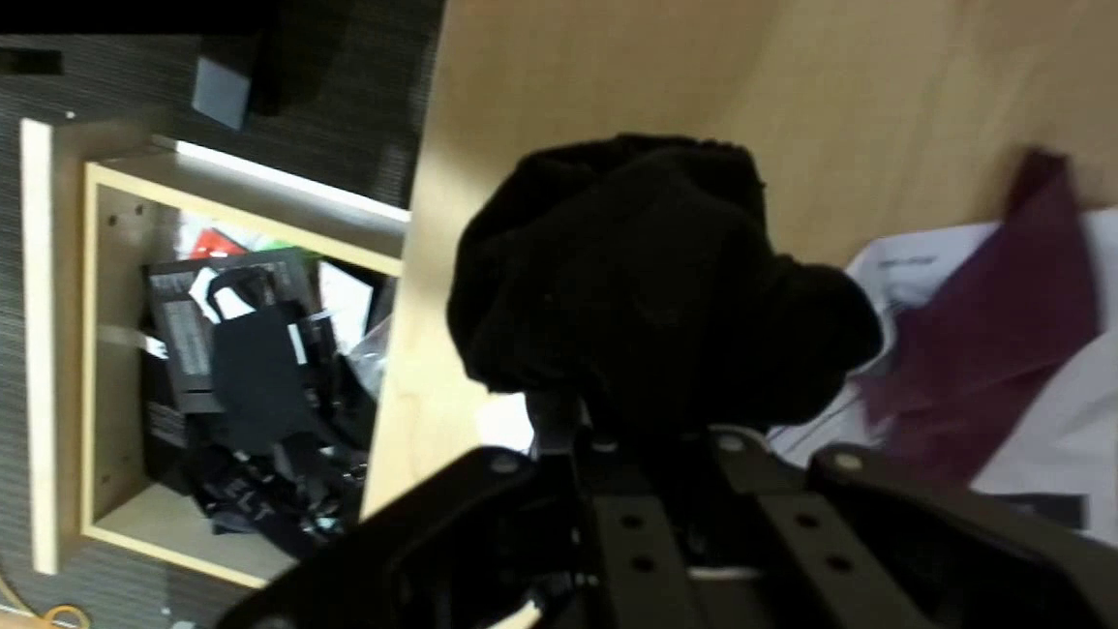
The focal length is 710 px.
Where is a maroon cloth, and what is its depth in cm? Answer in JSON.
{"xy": [1004, 325], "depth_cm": 30.3}
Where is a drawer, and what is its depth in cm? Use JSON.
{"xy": [108, 192], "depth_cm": 50.2}
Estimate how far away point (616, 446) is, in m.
0.13
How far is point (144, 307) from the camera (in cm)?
59.4
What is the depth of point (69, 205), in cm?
48.4
